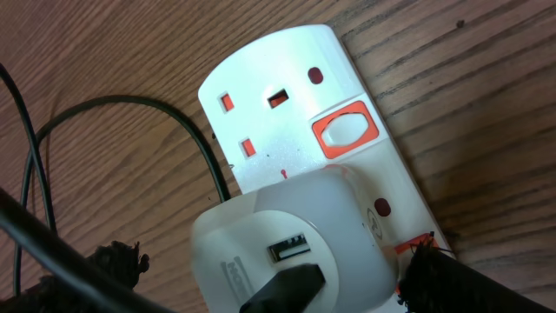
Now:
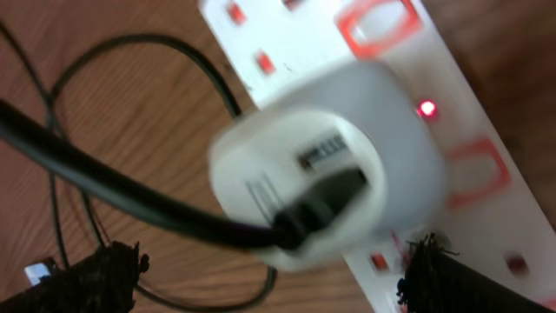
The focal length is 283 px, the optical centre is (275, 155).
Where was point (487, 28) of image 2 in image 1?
[432, 137]
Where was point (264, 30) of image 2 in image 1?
[249, 120]
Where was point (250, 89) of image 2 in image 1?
[232, 165]
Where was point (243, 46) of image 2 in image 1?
[230, 129]
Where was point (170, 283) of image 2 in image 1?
out of view
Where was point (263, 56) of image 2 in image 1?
[247, 140]
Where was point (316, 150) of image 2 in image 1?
[284, 242]
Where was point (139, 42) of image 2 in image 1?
[134, 101]
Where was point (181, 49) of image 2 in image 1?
[173, 114]
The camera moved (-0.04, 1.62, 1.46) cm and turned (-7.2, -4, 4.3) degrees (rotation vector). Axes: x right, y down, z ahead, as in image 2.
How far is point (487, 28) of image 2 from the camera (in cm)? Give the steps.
Match in image 1: (432, 137)
Lens distortion: small
Corrected for the turn = (432, 137) rotated by (7.2, 4, -4.3) degrees = (459, 86)
Disparity in y = 86 - 28 = 58 px
Pixels from centre = 86 - 155 = -69 px
Depth = (focal length * move down - pixels from centre * move ahead) / disparity = (283 * 1.62 - (-69) * 1.46) / 58 = (458.46 - (-100.74)) / 58 = 559.2 / 58 = 9.6 cm
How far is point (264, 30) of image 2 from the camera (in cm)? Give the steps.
Match in image 1: (249, 120)
Lens distortion: small
Corrected for the turn = (249, 120) rotated by (7.2, 4, -4.3) degrees = (265, 85)
Disparity in y = 85 - 30 = 55 px
Pixels from centre = 85 - 155 = -70 px
Depth = (focal length * move down - pixels from centre * move ahead) / disparity = (283 * 1.62 - (-70) * 1.46) / 55 = (458.46 - (-102.2)) / 55 = 560.66 / 55 = 10.2 cm
